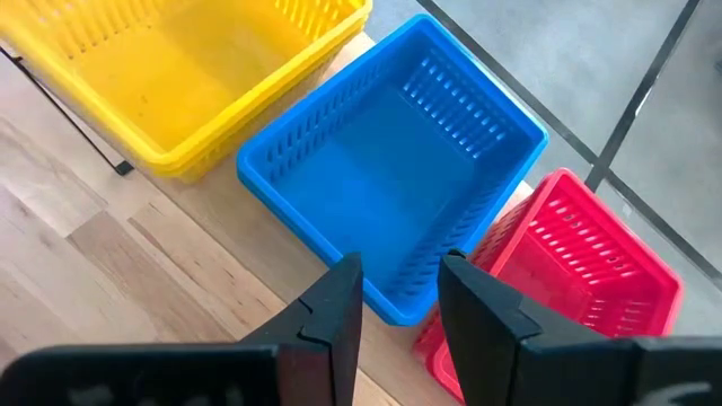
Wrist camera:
Q1. from the fingertips, is the blue basket near [382, 181] under 7 cm away
True or false?
A1. False.

Q2. What's the remaining forward stroke to the yellow basket near [170, 69]? Measure in centimeters. Roughly is fine.
A2. 16 cm.

Q3. what sideways move puts the gripper in line with the yellow basket near [170, 69]? Measure in centimeters. Roughly is fine.
A3. Left: 14 cm.

